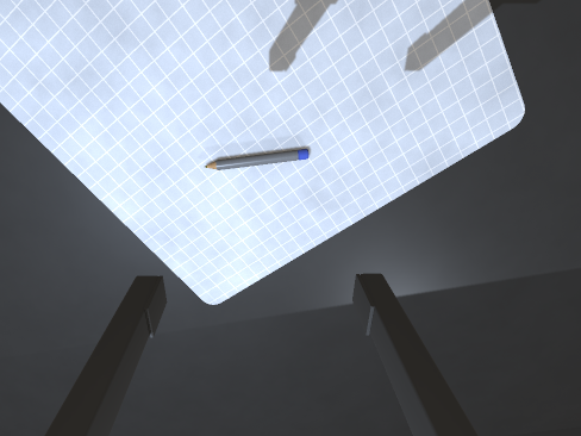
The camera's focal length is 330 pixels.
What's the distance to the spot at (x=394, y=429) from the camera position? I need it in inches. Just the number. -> 19.7
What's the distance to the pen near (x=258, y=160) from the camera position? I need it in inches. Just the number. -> 11.6
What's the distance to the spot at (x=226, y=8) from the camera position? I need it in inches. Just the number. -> 9.8
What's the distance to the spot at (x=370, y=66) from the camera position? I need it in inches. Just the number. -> 11.0
